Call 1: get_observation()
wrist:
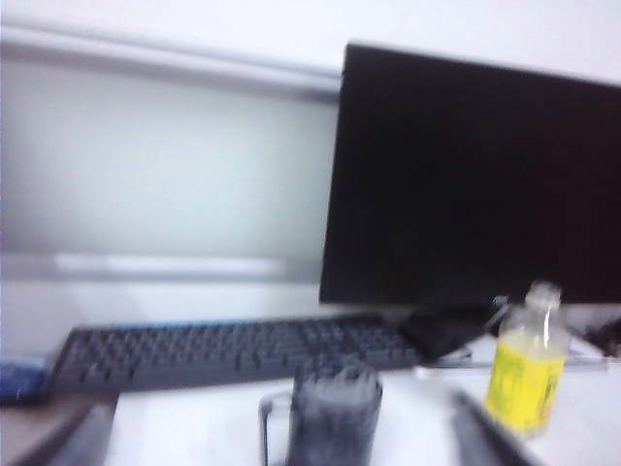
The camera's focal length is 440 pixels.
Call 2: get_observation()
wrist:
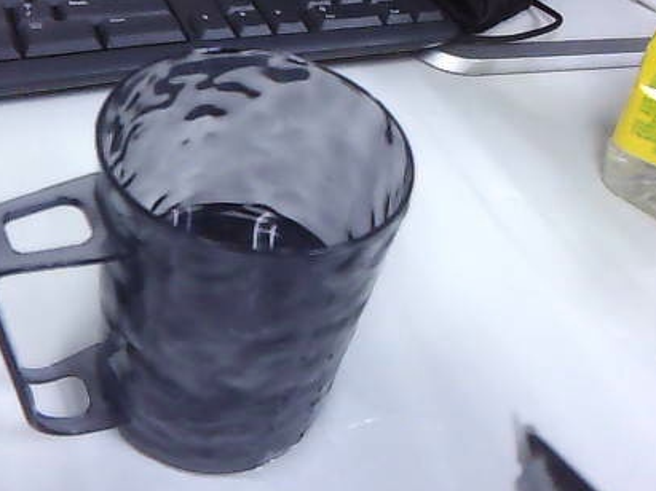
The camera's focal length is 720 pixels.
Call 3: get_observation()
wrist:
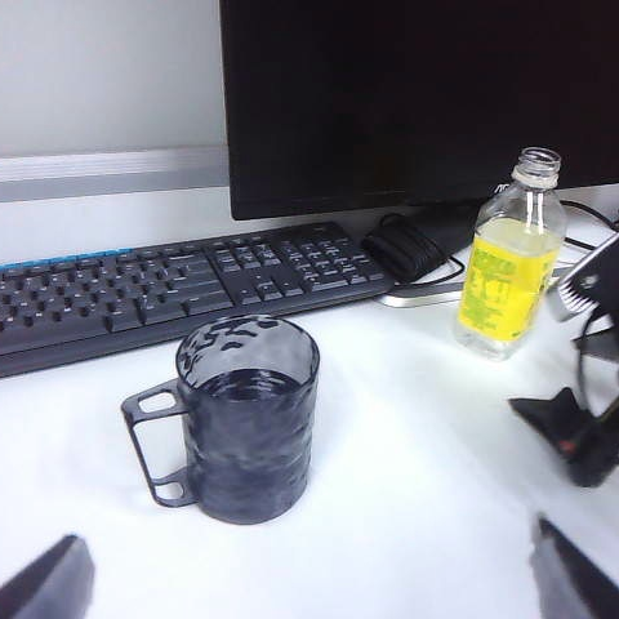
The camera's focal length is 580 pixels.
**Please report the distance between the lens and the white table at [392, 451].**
~39.5 cm.

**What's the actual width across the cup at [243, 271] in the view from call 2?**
~8.0 cm.

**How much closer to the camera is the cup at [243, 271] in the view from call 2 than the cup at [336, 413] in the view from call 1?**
19.4 cm.

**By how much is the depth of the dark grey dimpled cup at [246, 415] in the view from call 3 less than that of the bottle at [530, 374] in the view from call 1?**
16.4 cm.

